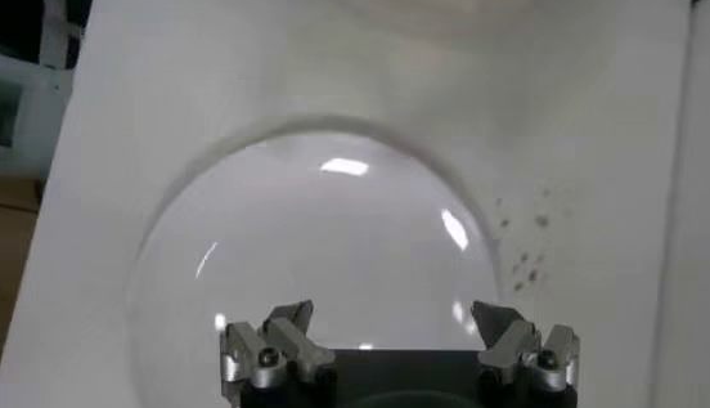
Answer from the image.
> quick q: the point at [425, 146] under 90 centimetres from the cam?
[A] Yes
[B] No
[A] Yes
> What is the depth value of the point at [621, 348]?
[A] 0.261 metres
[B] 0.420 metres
[B] 0.420 metres
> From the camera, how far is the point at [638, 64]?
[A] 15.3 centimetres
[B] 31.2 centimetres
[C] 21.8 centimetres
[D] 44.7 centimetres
[D] 44.7 centimetres
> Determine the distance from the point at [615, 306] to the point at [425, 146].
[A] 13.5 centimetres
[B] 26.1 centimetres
[B] 26.1 centimetres
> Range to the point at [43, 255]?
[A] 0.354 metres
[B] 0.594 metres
[A] 0.354 metres
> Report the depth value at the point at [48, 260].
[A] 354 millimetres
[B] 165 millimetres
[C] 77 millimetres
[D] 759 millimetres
[A] 354 millimetres
